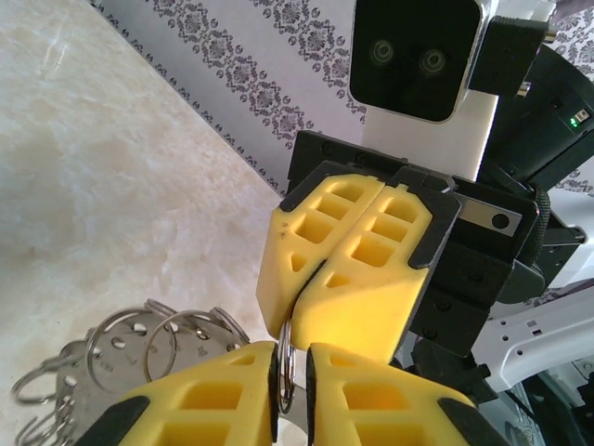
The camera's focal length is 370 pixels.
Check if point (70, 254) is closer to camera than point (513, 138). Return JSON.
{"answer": false}
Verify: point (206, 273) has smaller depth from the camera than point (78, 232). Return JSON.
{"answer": false}
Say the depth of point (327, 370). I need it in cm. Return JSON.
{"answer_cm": 7.4}
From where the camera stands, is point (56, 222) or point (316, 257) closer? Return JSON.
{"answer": "point (316, 257)"}
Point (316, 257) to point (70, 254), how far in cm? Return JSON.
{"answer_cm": 28.2}
